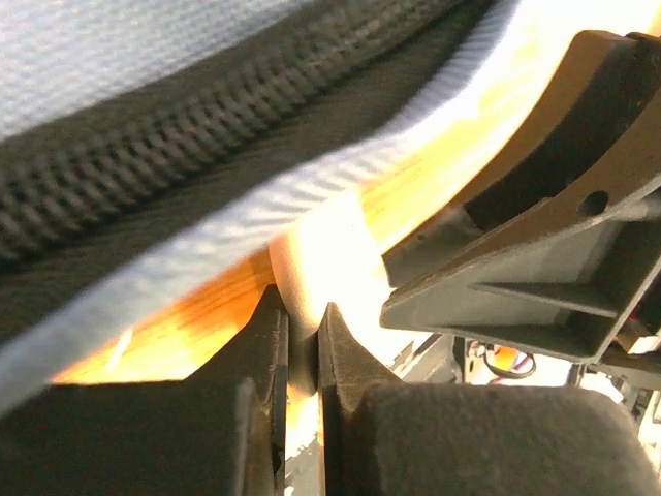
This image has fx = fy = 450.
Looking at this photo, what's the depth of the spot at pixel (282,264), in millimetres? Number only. 123
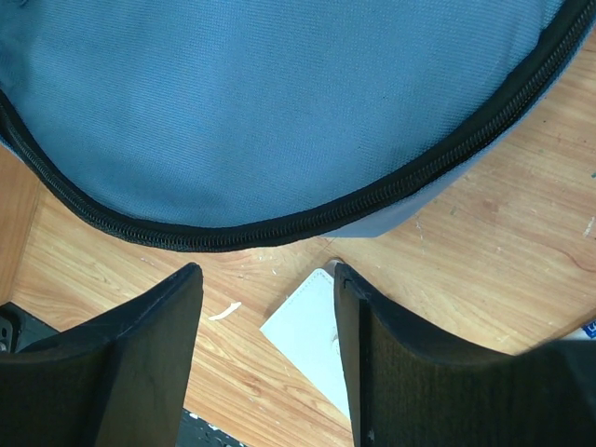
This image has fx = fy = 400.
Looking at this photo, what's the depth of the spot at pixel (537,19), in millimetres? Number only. 139
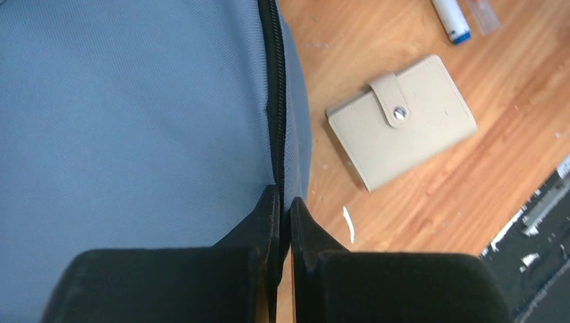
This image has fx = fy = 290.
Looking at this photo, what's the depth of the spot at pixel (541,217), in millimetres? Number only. 260
